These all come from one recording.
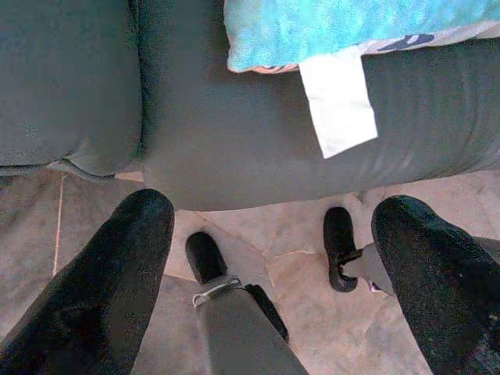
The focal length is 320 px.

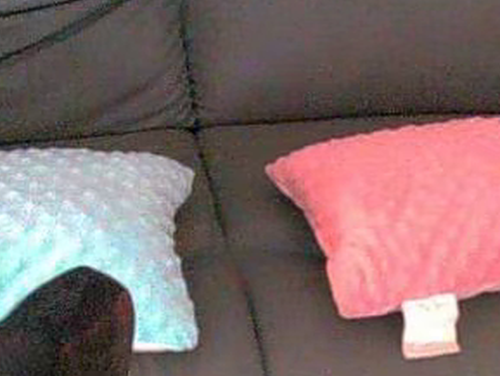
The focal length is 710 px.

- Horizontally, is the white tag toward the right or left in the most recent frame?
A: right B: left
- A
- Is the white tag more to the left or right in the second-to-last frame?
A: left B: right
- B
